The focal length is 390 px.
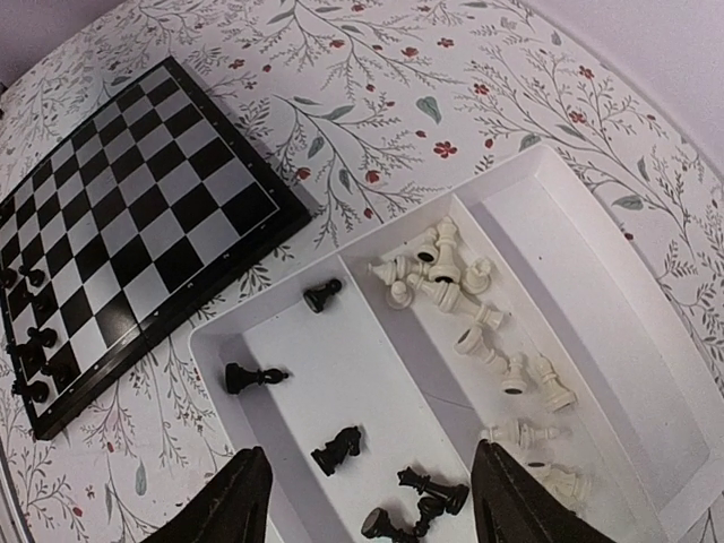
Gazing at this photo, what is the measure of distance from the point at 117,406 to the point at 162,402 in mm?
42

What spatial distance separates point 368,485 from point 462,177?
217 mm

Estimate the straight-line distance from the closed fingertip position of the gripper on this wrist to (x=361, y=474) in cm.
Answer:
12.7

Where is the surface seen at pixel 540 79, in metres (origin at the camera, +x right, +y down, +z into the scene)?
(0.164, -0.176, 0.305)

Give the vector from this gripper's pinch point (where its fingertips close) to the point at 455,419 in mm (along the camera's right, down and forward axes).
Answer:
(52, 35, 115)

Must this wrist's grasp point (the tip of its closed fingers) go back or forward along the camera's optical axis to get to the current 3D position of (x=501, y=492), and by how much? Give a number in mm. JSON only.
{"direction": "back", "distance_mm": 25}

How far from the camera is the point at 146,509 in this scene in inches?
7.87

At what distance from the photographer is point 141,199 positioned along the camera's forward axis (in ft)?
0.89

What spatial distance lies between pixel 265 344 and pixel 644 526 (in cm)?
28.3

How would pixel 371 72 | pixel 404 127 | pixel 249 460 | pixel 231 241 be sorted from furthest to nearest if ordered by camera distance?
pixel 371 72 > pixel 404 127 > pixel 231 241 > pixel 249 460

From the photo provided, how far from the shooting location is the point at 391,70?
319mm

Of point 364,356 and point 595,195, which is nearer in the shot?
point 364,356

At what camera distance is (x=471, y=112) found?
0.29 meters

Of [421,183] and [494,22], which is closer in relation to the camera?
[421,183]

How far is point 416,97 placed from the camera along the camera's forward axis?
304mm

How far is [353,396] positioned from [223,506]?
0.524 ft

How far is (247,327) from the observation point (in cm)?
23.7

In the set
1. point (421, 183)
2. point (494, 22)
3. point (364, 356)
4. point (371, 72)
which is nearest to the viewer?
point (364, 356)

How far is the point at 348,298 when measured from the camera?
24.2 cm

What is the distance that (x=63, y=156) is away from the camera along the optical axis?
0.31 meters

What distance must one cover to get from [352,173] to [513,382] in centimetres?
18.1

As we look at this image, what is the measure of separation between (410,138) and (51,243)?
1.066 feet

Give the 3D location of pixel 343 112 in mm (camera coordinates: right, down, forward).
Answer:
(-17, -130, 303)

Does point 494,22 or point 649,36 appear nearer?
point 649,36

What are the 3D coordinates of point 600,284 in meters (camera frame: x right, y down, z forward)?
(0.161, 0.011, 0.229)

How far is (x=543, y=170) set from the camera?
0.25 m

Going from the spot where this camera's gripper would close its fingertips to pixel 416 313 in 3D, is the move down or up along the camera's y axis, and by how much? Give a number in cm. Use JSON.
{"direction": "up", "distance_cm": 2.5}
